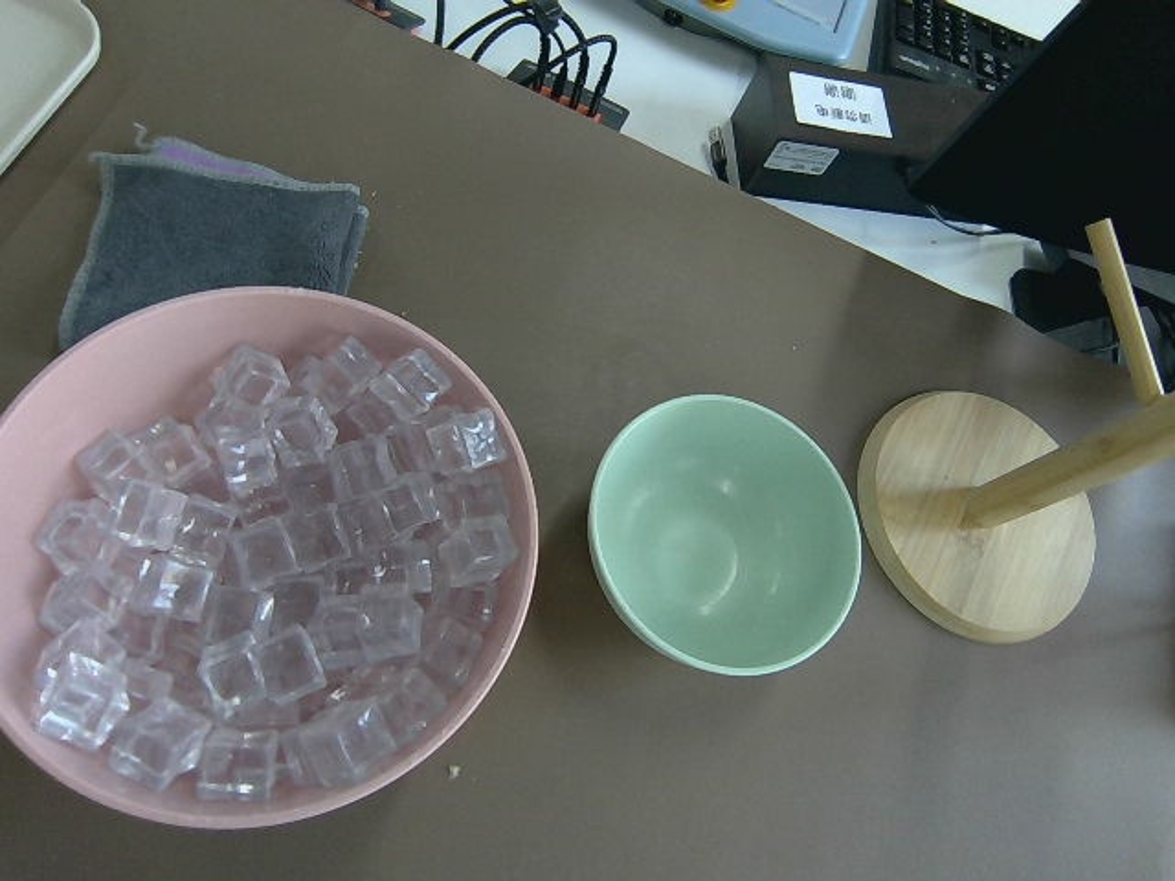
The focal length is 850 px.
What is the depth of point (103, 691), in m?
0.294
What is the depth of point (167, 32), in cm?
48.5
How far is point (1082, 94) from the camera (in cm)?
45.3
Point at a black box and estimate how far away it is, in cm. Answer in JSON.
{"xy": [850, 169], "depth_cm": 65.9}
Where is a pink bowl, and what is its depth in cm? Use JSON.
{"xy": [144, 368], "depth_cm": 33.9}
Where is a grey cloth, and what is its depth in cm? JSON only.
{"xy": [190, 221], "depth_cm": 43.6}
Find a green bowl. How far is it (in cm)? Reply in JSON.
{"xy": [724, 533], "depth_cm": 43.9}
